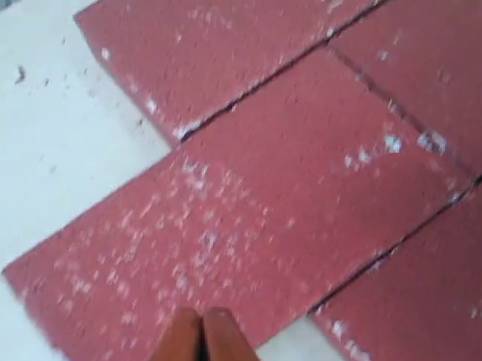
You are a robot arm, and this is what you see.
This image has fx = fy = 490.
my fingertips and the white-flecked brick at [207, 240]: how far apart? Something like 0.146 meters.
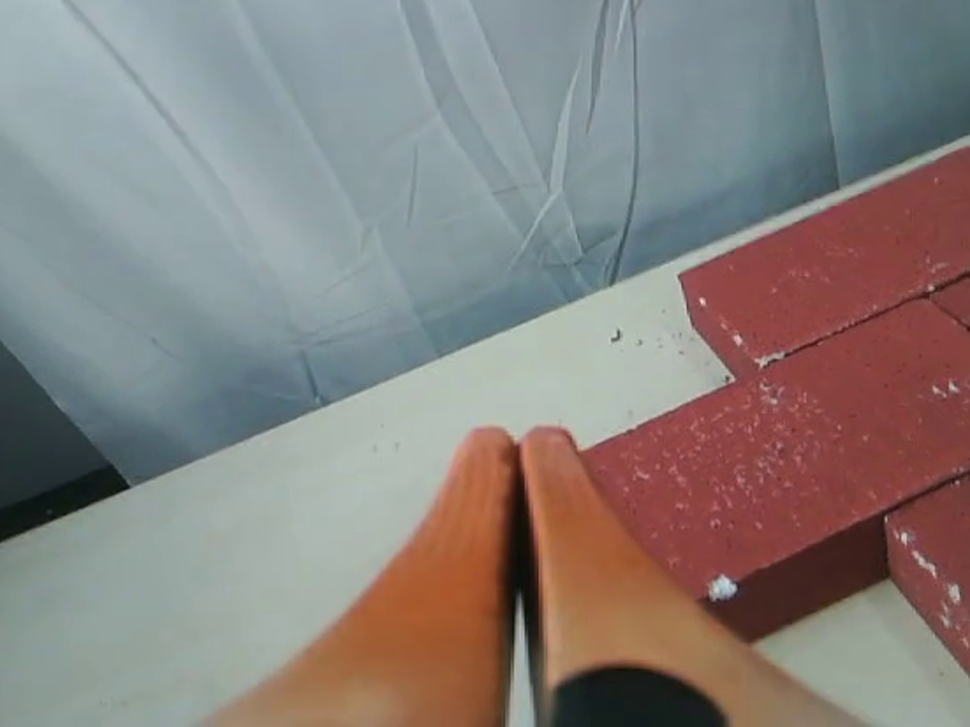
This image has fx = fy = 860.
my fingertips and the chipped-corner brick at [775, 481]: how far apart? Something like 0.373 meters.
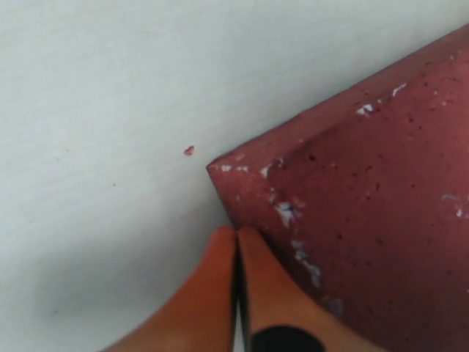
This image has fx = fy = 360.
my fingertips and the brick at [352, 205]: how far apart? Something like 0.040 meters.
